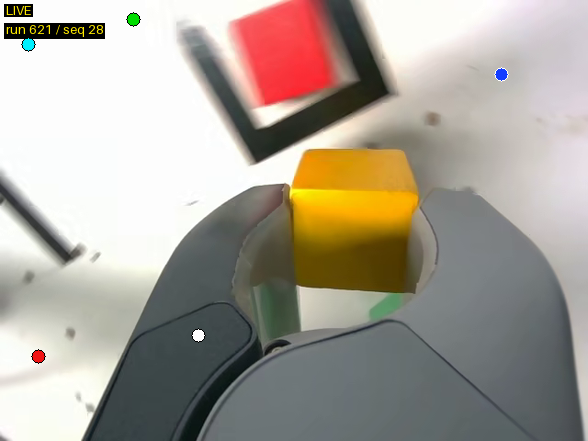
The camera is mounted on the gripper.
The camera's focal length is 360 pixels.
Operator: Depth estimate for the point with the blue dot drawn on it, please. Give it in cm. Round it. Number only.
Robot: 19
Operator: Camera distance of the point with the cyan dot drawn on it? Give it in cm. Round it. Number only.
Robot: 21
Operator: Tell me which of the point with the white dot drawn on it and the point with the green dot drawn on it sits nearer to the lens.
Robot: point with the white dot drawn on it
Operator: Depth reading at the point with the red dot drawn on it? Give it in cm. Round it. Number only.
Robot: 36
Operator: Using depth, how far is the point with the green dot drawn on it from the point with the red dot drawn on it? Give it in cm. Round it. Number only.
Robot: 34
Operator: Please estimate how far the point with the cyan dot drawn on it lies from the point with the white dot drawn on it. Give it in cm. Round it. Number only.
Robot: 24
